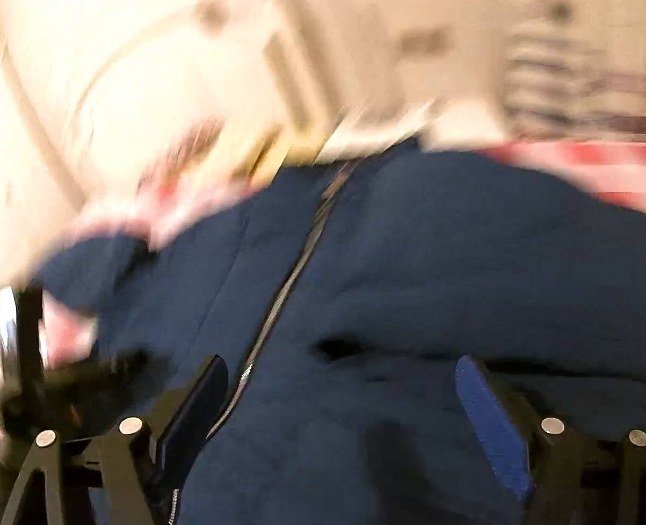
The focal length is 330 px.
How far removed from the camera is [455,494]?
0.418 ft

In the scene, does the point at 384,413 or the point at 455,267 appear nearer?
the point at 384,413

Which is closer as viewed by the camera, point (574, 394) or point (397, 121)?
point (574, 394)

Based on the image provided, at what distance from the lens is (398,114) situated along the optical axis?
3.088 feet

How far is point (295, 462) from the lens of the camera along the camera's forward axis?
0.565ft

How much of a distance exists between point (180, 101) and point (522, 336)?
145.8 centimetres

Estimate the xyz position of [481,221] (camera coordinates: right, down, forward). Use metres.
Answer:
(0.130, -0.035, 0.249)

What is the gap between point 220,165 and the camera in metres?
0.982

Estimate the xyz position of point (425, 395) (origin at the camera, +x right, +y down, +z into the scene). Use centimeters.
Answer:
(5.8, 7.7, 17.4)

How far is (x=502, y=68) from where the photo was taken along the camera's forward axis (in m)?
0.814

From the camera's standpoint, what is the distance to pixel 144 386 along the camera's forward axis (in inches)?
10.18

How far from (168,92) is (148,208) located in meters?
0.933

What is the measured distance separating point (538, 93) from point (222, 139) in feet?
3.265

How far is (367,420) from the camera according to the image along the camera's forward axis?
176 millimetres

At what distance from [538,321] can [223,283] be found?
0.918ft

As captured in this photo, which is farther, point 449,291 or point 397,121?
point 397,121

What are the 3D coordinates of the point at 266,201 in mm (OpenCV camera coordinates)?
(-70, -76, 401)

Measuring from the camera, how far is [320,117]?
1.100m

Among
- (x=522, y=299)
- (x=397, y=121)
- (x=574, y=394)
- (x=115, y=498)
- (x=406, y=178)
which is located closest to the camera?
(x=115, y=498)

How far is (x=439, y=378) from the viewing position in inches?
7.03

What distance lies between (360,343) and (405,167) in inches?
8.10

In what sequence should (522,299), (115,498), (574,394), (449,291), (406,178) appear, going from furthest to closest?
(406,178), (449,291), (522,299), (574,394), (115,498)

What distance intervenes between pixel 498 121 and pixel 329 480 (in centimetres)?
87.3
